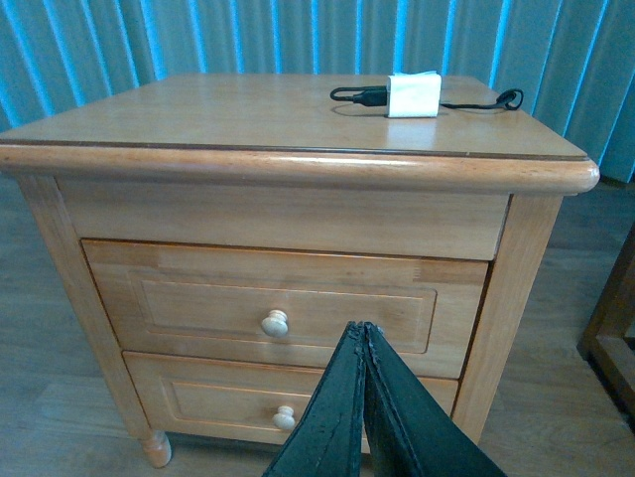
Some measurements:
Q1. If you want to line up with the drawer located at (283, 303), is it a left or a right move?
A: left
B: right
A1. A: left

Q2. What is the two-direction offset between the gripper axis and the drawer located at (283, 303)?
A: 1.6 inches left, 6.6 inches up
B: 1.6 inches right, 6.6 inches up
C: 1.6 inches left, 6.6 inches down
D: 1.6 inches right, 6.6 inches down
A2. C: 1.6 inches left, 6.6 inches down

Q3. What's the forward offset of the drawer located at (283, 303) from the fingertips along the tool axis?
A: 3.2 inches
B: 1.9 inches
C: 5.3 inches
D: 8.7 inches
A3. D: 8.7 inches

